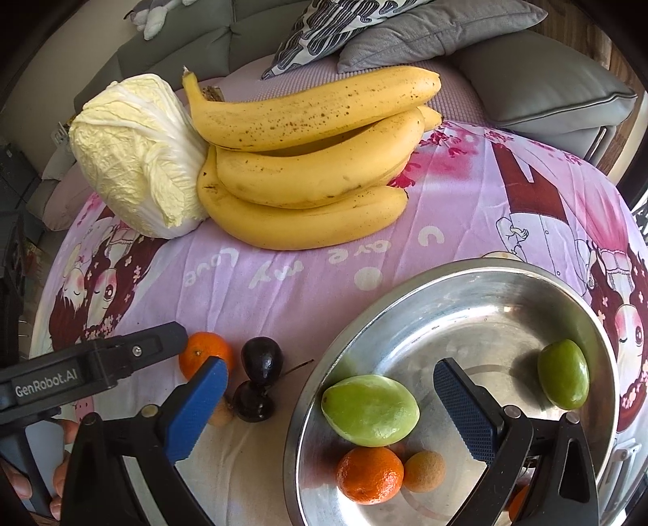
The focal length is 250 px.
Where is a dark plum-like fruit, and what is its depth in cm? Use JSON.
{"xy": [262, 357], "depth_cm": 14.1}
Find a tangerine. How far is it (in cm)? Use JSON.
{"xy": [369, 474], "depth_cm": 10.0}
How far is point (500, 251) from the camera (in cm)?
16.1
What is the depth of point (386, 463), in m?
0.104
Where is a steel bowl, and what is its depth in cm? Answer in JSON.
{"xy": [489, 314], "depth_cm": 14.3}
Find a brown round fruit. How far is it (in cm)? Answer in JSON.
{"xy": [426, 468], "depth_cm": 10.3}
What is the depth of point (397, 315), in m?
0.135
